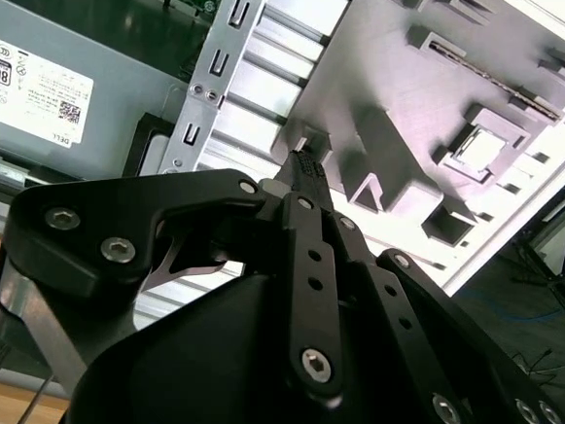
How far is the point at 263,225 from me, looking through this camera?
Depth: 11.4 centimetres.
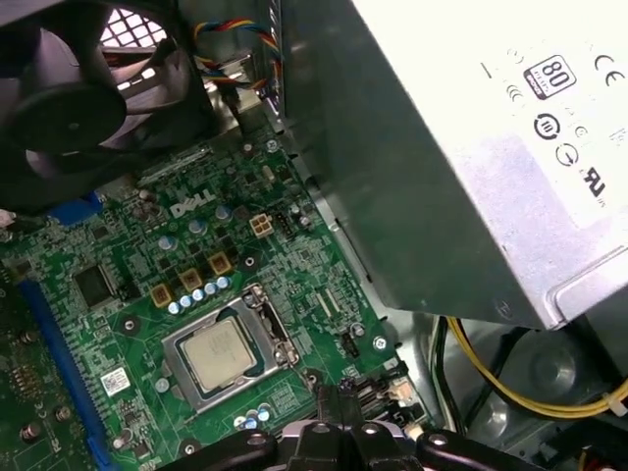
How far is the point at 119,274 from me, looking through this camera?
Depth: 21.9 centimetres.
